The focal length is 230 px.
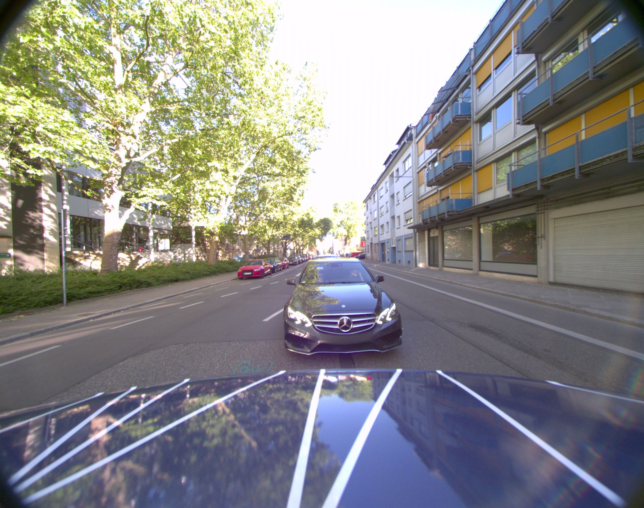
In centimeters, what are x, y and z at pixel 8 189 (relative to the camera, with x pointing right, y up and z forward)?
(-1667, 355, 1196)

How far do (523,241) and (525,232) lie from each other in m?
0.71

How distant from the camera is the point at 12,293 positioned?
267 inches

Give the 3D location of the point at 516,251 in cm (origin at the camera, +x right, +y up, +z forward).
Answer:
(1428, 39, 1675)

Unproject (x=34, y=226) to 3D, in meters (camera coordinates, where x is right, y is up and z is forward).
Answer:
(-16.65, 1.74, 13.03)

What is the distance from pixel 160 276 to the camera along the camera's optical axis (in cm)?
1246

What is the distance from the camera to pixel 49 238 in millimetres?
13705

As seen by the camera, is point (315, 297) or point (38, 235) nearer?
point (315, 297)

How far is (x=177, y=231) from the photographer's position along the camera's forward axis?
1613 inches

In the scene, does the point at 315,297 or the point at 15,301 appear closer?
the point at 315,297

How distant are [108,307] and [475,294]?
13.7 meters

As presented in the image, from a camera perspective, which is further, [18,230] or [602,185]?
[18,230]

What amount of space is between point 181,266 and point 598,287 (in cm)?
2066

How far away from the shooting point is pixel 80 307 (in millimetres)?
7887

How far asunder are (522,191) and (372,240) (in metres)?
34.9

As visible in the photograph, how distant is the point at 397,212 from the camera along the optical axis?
27.0 m

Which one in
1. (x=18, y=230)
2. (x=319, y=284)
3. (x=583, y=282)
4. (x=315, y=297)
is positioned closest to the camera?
(x=315, y=297)

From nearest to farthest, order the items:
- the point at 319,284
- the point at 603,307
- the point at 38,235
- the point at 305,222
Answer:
the point at 319,284 < the point at 603,307 < the point at 38,235 < the point at 305,222

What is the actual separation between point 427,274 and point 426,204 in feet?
22.9

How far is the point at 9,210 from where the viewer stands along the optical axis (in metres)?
12.0

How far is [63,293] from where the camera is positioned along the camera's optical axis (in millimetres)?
7402

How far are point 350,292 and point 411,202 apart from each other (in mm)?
20914

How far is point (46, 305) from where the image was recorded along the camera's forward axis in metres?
7.04
